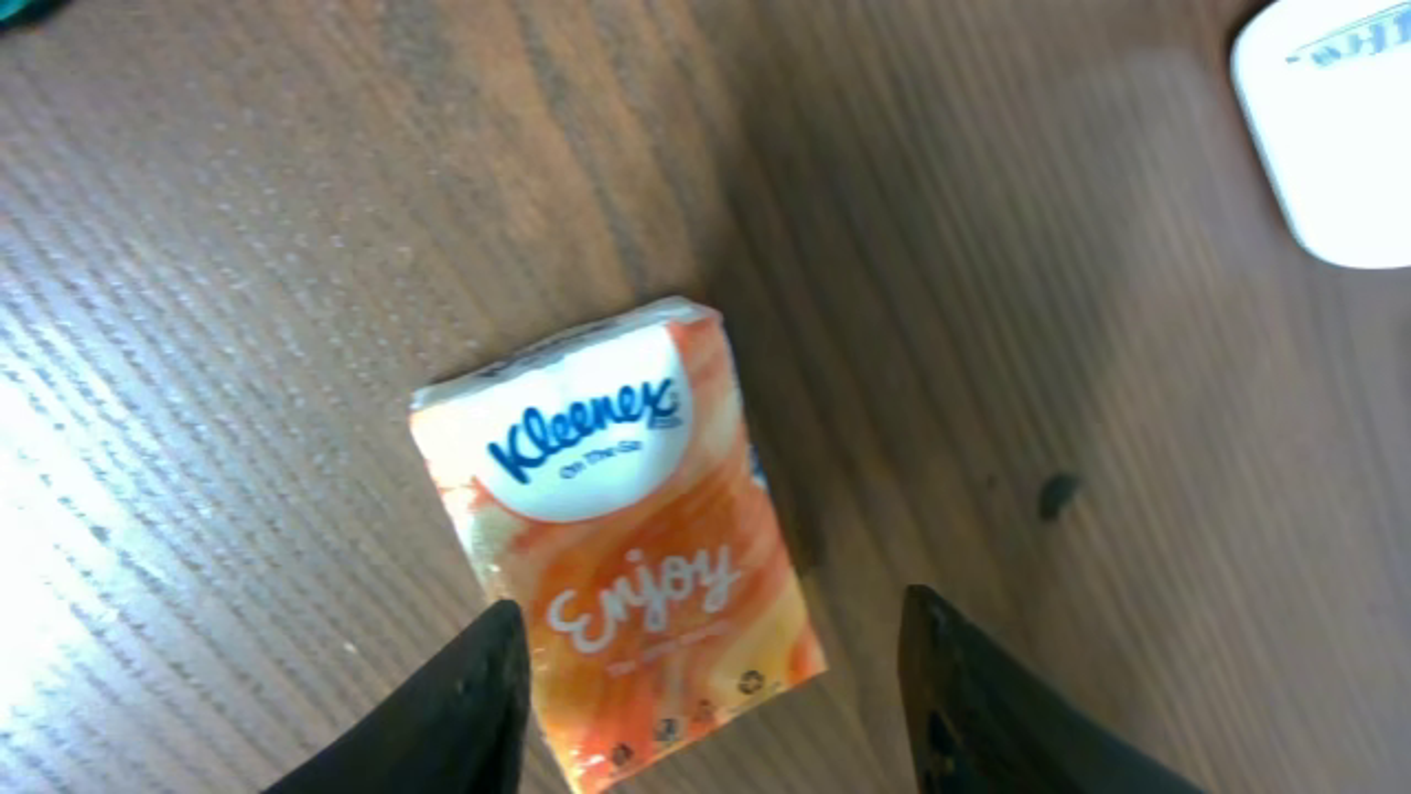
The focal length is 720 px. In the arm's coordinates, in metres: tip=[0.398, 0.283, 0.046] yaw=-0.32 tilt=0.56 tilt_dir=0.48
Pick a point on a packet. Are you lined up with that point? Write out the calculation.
Packet: pixel (585, 442)
Where the gripper would land: (640, 603)
Gap right in the image ~ -0.010 m
Gap up in the image ~ 0.026 m
Image right, in the arm's axes = (cos(yaw), sin(yaw)) = (cos(-0.32), sin(-0.32)) = (0.949, -0.315)
Image up, in the arm's axes = (-sin(yaw), cos(yaw)) = (0.315, 0.949)
Move = gap right * image right + gap up * image up = -0.010 * (0.949, -0.315) + 0.026 * (0.315, 0.949) = (-0.001, 0.028) m
Goal = tip + move = (0.398, 0.283) + (-0.001, 0.028) = (0.397, 0.311) m
Length of the move = sqrt((-0.001)**2 + 0.028**2) = 0.028 m
Lined up (within 0.02 m)? 0.028 >= 0.02, so no
